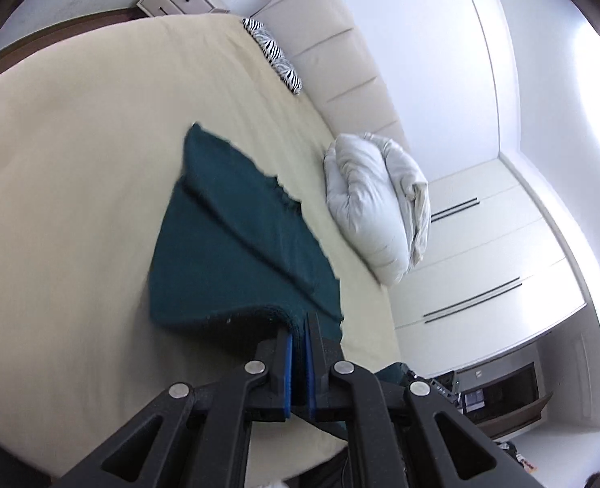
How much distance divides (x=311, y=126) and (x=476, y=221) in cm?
174.0

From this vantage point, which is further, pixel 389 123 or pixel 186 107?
pixel 389 123

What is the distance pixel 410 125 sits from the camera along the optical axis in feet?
5.971

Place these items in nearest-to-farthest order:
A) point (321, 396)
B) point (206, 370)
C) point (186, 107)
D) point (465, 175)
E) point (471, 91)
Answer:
point (321, 396) → point (206, 370) → point (186, 107) → point (471, 91) → point (465, 175)

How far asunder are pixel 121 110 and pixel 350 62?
164.5 cm

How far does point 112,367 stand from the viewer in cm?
12.2

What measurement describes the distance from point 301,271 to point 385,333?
29.11 inches

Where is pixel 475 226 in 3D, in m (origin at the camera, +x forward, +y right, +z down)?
(1.854, 1.607, -0.177)

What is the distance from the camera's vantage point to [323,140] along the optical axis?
135.5cm

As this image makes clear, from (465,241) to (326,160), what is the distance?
157.5cm

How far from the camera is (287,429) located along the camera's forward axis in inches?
10.12

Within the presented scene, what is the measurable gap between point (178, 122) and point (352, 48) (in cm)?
157.0

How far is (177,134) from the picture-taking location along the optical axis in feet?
0.903

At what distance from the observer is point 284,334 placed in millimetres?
97

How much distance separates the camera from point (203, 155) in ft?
0.975

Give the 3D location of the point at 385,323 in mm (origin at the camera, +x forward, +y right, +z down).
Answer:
(1080, 405, 370)

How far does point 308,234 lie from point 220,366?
380mm

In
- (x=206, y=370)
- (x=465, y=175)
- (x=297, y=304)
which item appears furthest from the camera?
(x=465, y=175)

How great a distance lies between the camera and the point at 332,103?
154.9cm

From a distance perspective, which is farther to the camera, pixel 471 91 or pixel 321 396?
pixel 471 91

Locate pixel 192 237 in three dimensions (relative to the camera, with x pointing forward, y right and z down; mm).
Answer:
(243, -113, -8)

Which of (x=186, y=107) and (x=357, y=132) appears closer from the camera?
(x=186, y=107)

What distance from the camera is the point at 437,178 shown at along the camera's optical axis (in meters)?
2.298
